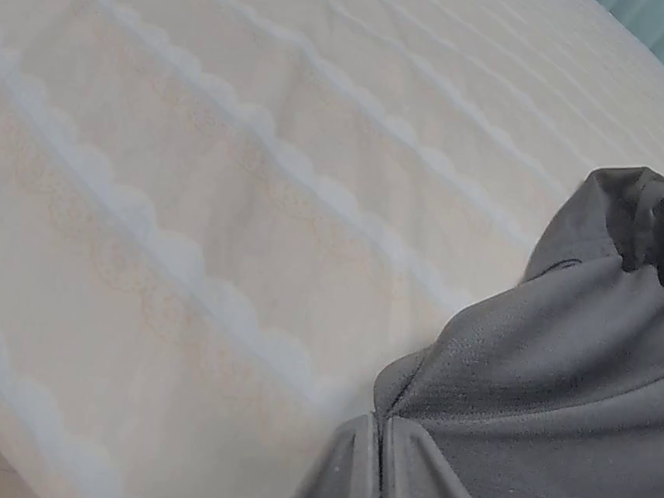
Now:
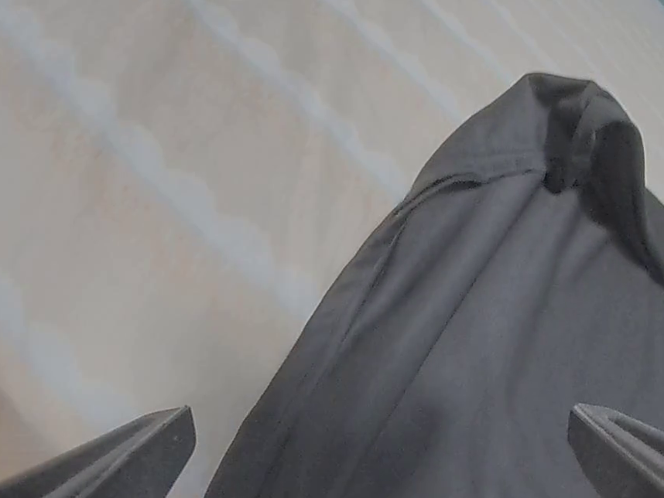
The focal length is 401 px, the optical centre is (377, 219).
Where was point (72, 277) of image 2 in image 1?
[176, 452]
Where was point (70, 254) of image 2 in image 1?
[171, 426]
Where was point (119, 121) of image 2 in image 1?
[208, 280]
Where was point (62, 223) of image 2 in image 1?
[159, 394]
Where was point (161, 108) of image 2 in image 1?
[248, 263]
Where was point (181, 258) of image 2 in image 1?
[286, 424]
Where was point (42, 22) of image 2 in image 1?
[113, 166]
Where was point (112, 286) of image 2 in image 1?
[219, 458]
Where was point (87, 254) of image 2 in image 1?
[190, 426]
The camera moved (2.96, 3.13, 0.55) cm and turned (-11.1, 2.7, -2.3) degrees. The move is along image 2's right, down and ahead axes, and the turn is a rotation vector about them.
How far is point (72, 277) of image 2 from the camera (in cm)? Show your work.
In image 1: (176, 452)
Lens distortion: too large to triangulate
Depth ≈ 11.6 cm
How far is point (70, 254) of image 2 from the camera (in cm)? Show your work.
In image 1: (171, 426)
Lens distortion: too large to triangulate
Depth ≈ 11.8 cm
